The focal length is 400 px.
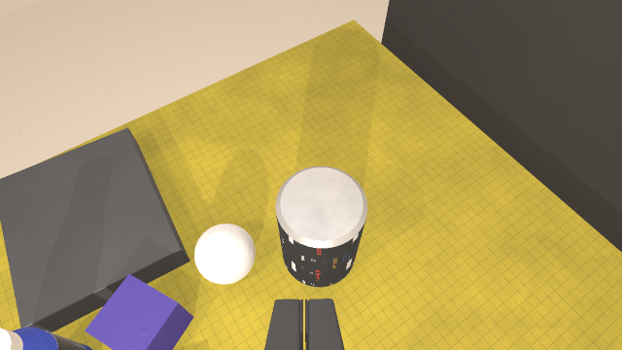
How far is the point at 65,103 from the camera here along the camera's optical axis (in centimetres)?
159.6

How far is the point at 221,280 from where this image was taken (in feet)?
1.18

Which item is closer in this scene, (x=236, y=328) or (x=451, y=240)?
(x=236, y=328)

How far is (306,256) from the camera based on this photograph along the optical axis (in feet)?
1.05

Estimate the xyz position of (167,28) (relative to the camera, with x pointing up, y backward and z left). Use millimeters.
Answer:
(677, -1841, 663)

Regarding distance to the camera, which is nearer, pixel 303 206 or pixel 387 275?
pixel 303 206

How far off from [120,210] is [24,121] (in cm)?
149.6

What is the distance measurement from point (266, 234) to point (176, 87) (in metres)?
1.40

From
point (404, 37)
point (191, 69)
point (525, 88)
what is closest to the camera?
point (525, 88)

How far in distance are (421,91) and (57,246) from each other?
45.1 cm

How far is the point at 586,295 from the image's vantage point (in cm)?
38.8

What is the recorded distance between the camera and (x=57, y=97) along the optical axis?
1.61 m

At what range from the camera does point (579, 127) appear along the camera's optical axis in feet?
1.55

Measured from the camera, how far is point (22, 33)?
1.82m

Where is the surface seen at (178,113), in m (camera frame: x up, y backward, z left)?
(0.079, -0.508, 0.169)

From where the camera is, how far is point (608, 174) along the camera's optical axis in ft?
1.54

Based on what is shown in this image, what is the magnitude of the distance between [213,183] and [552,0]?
42.0 centimetres
